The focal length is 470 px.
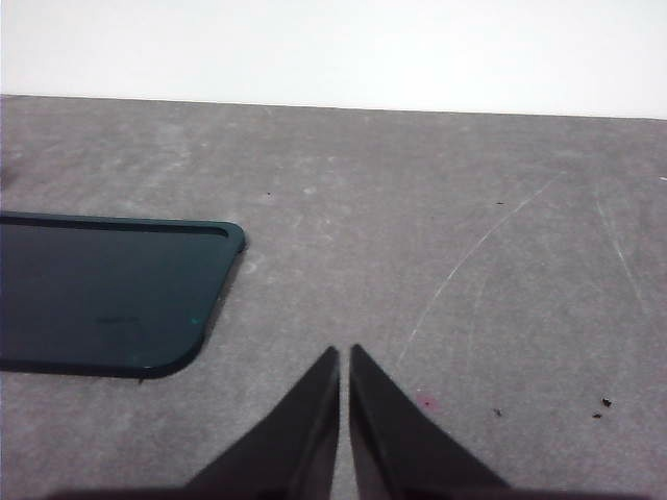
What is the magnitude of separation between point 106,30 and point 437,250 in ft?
1.838

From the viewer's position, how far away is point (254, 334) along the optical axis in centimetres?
29.4

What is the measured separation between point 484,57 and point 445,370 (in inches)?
19.83

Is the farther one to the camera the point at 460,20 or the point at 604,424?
the point at 460,20

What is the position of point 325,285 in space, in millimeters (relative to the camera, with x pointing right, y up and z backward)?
(-12, -27, -338)

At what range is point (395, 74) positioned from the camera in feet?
2.134

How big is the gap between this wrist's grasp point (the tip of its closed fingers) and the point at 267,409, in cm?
14.2

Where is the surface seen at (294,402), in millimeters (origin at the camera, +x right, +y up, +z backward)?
(-9, -30, -91)

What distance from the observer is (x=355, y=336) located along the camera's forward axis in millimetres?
295

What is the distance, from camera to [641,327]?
0.309 m

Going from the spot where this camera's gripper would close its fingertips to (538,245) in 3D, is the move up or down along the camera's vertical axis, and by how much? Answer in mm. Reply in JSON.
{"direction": "up", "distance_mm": 32}

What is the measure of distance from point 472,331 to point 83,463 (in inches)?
8.84

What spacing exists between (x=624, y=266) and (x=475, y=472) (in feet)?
1.178

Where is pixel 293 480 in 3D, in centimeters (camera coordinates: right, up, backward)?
(-0.7, -3.3, -6.8)

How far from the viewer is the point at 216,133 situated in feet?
1.929

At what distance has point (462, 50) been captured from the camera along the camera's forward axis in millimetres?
630

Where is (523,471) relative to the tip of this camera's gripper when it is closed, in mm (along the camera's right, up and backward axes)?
(85, -75, -99)

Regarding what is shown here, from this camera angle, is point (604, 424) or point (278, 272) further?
point (278, 272)

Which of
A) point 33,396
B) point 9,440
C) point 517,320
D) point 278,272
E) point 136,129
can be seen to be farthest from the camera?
point 136,129

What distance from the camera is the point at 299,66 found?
65.2 cm

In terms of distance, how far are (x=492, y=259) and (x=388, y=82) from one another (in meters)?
0.379

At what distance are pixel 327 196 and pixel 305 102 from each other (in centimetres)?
27.7

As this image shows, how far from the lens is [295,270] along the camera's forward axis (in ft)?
1.157

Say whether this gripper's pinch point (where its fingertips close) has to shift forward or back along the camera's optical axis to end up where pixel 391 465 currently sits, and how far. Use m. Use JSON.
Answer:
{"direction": "back", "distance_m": 0.052}

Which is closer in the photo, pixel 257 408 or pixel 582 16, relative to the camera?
pixel 257 408

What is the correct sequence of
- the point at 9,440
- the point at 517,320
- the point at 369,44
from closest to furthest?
the point at 9,440, the point at 517,320, the point at 369,44

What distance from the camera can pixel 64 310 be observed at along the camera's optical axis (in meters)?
0.304
